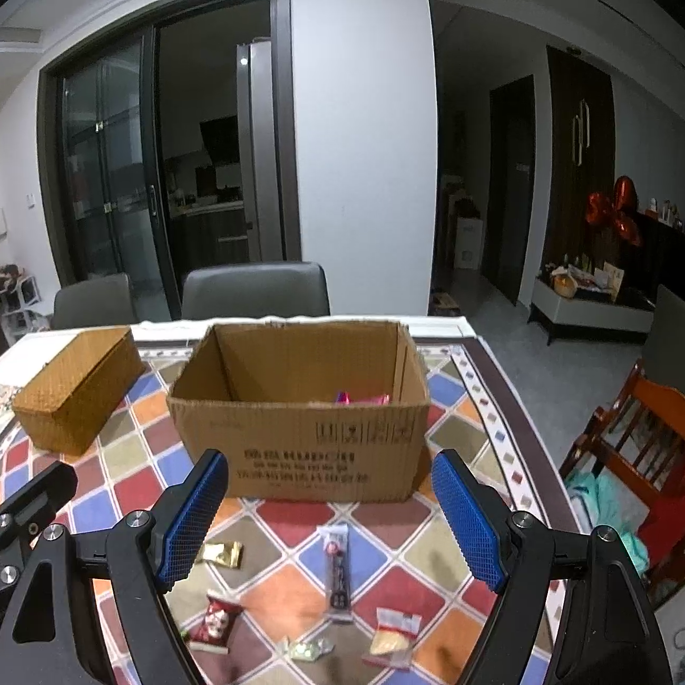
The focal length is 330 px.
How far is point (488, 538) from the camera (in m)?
0.070
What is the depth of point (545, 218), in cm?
183.8
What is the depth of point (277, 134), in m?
1.101
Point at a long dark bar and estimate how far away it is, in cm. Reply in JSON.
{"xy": [337, 572], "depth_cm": 25.6}
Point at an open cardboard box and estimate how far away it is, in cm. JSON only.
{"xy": [297, 416], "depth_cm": 25.8}
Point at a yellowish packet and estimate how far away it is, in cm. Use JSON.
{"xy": [393, 635], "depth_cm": 20.1}
